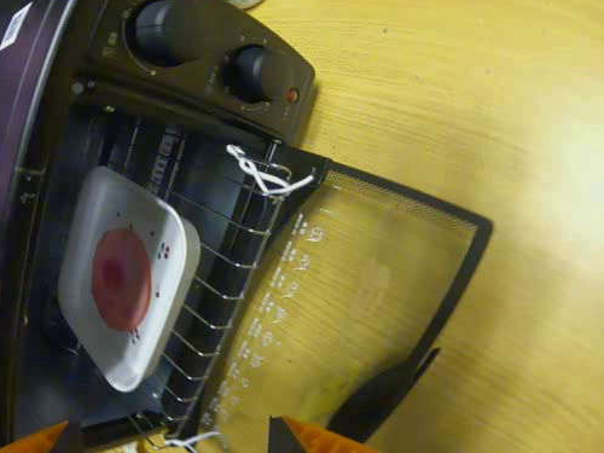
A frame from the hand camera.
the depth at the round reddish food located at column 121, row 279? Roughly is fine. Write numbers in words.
Two hundred sixty millimetres

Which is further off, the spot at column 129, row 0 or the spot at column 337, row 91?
The spot at column 337, row 91

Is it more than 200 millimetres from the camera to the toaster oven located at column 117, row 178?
Yes

